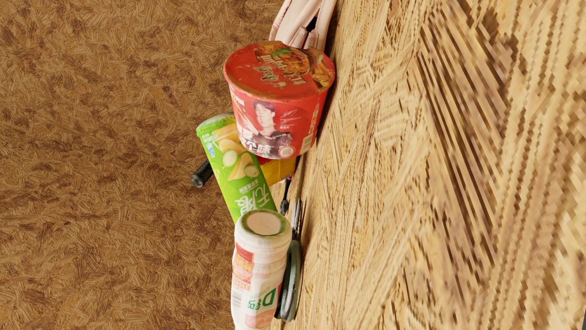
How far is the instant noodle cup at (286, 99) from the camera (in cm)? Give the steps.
Opposite edges: (278, 40), (278, 159)
Actual size ~ 15.4 cm
Size in the image = 159 - 40 = 119 px
Focal length ~ 420 px
Distance = focal length * actual size / size in the image = 420 * 15.4 / 119 = 54.4 cm
